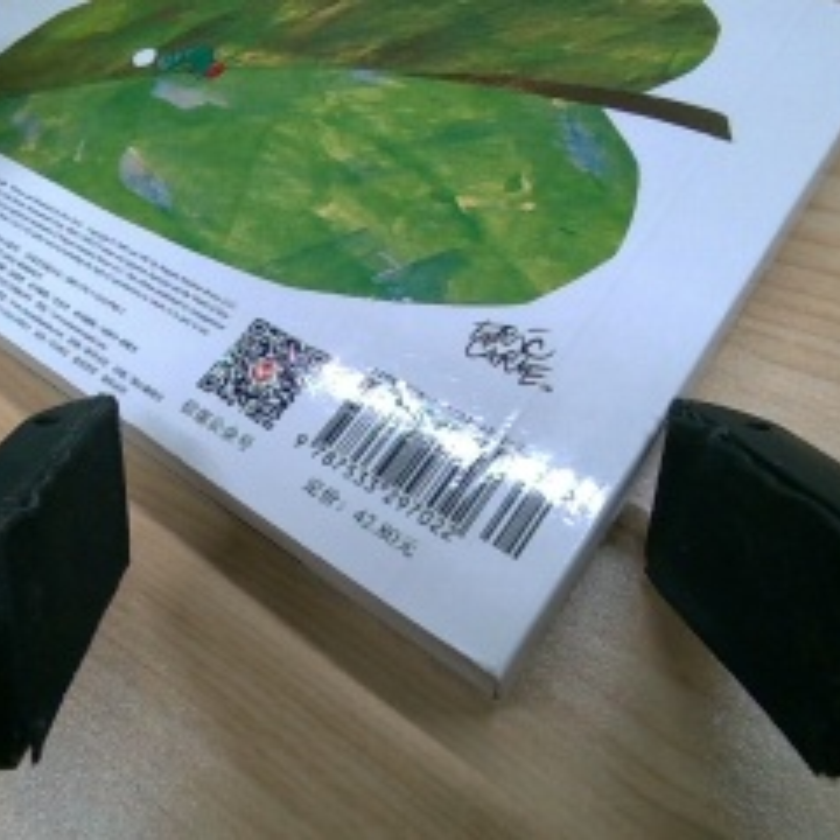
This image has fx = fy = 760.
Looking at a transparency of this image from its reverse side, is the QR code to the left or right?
right

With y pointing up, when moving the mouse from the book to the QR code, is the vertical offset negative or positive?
negative

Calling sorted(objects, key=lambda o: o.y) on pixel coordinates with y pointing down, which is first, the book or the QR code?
the book

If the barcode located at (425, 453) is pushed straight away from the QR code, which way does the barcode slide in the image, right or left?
right

